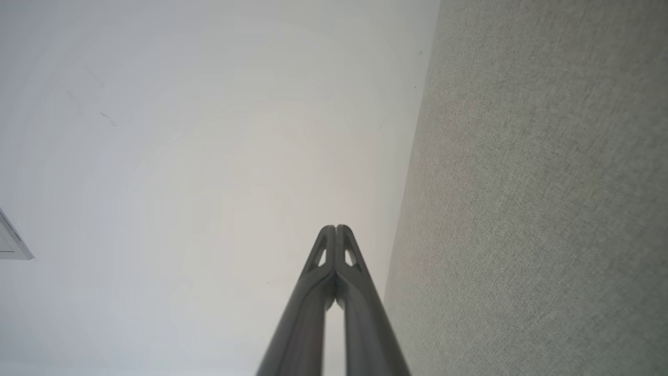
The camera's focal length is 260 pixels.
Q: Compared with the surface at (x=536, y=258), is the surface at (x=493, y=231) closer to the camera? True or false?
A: false
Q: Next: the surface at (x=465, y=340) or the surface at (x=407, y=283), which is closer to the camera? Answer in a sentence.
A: The surface at (x=465, y=340) is nearer the lens.
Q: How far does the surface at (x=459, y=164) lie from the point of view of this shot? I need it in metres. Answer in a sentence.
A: Its depth is about 0.22m.
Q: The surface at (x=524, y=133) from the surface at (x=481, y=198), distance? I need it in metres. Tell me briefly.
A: Just about 0.06m.
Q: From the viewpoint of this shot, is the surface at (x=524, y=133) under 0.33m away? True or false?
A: true
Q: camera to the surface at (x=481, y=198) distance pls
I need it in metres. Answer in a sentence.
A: I'd estimate 0.19m.
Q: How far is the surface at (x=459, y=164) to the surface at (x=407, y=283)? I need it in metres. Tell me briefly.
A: Around 0.19m.
